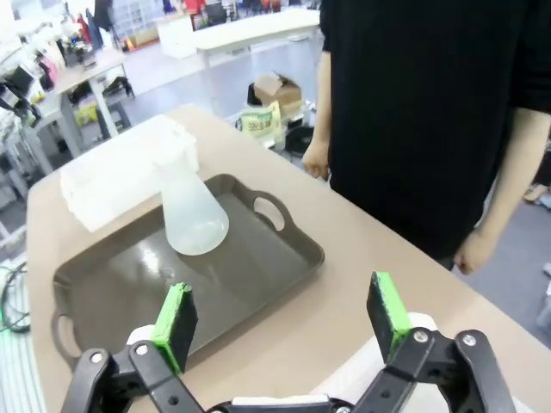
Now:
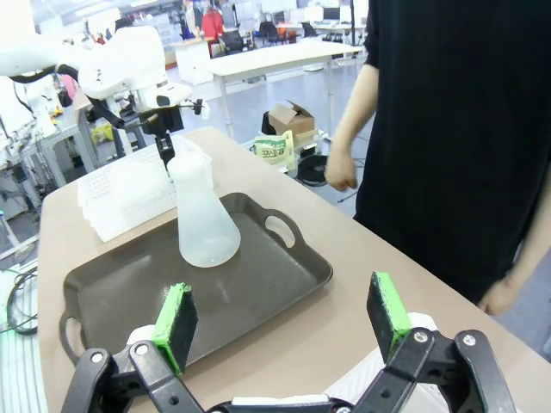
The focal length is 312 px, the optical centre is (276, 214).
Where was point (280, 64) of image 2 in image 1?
[264, 36]
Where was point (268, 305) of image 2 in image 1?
[260, 293]
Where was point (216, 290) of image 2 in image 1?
[206, 278]
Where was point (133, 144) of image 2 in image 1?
[117, 124]
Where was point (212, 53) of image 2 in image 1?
[195, 26]
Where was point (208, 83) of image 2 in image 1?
[192, 56]
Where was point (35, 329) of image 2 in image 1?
[29, 326]
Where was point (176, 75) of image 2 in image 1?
[158, 50]
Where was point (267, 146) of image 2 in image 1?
[253, 119]
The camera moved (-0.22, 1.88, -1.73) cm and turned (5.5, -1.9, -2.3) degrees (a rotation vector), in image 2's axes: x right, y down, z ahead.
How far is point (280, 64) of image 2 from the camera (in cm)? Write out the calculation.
Same point in image 1: (264, 36)
Lens distortion: too large to triangulate
Depth by eye ≈ 176.5 cm
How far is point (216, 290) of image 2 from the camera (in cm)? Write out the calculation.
Same point in image 1: (206, 278)
Lens distortion: small
Corrected for the turn = (206, 278) rotated by (-5.5, 1.9, 2.3) degrees = (212, 307)
Parallax in y = 307 - 290 = 17 px
Pixels from centre = 307 - 214 = 93 px
Depth = (focal length × move down - pixels from centre × move ahead) / parallax = (312 × 1.88 - 93 × (-1.73)) / 17 = (586.56 - (-160.89)) / 17 = 747.45 / 17 = 44.0 cm
